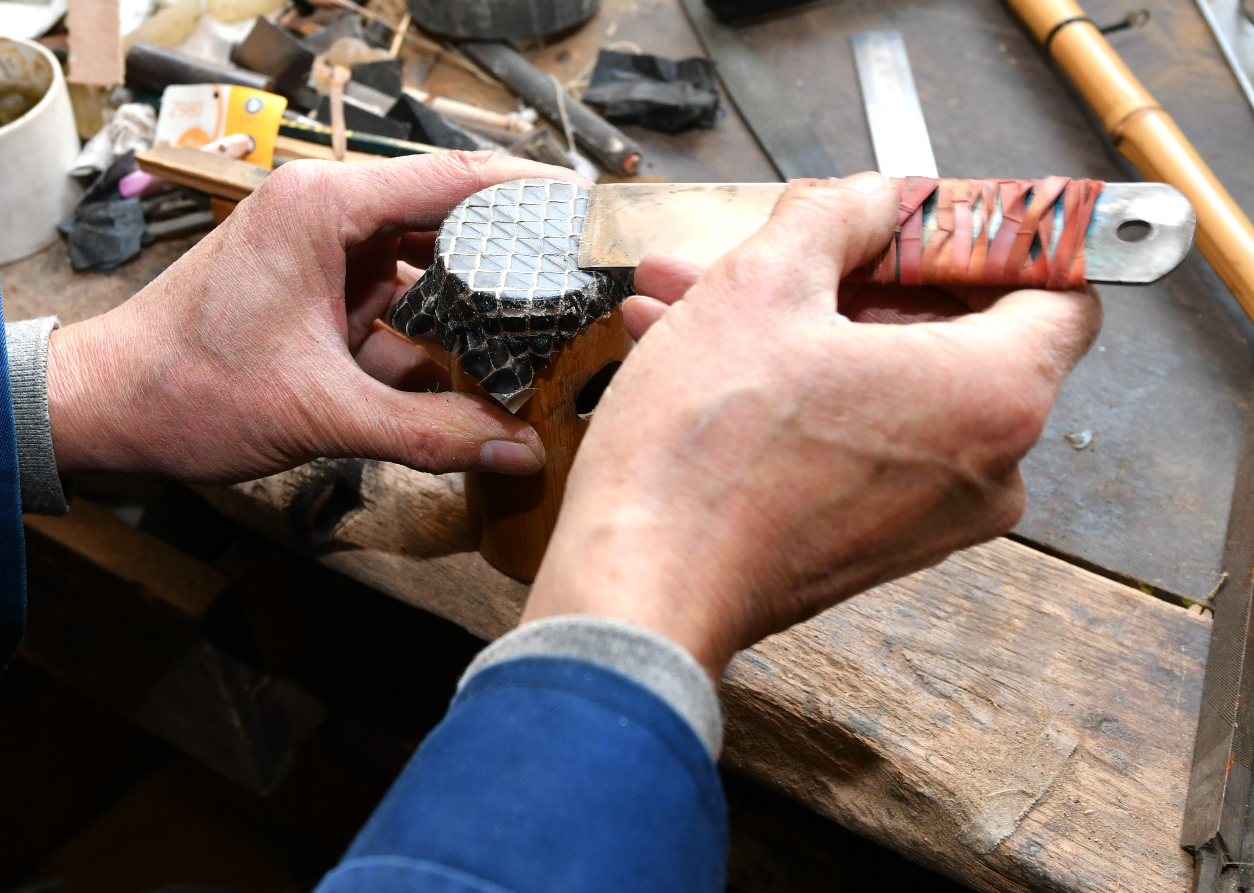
* **extra depth of the black cloth scrap at (654, 90) over the scraping tool at (739, 211):** 11.5 inches
* **sensor-to-surface at (1228, 123) distance:** 28.1 inches
* **the orange packaging distance to camera:** 25.4 inches
* **camera-to-surface at (812, 426) distance:** 14.5 inches
* **depth at the surface at (588, 506):** 14.4 inches
* **the surface at (641, 508) camera range:** 14.3 inches
